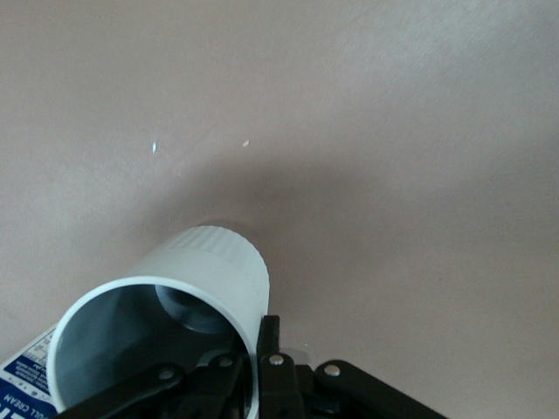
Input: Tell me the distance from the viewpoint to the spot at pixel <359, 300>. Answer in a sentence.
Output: I'd estimate 10.3 inches.
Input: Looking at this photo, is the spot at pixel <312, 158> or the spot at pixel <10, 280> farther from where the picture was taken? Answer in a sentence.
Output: I think the spot at pixel <10, 280>.
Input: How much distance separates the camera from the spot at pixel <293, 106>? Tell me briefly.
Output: 8.9 inches from the camera.
